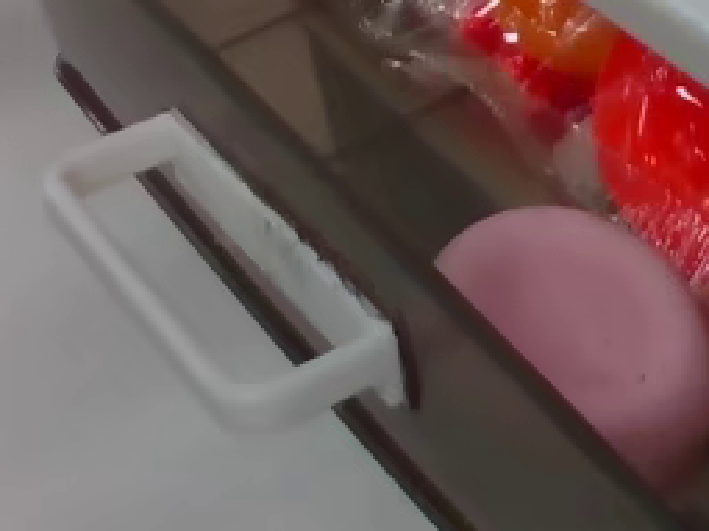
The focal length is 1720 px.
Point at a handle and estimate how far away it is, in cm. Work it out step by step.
Location: (362, 362)
Opposite edges: (165, 348), (288, 223)
Apparent span = √((288 - 165)² + (348 - 223)²) = 175 px
True span ≈ 3.8 cm
Distance = focal length · true span / apparent span = 1720 · 3.8 / 175 = 37.3 cm
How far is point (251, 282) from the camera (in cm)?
40.6
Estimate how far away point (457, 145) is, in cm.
43.7
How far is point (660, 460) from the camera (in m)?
0.35
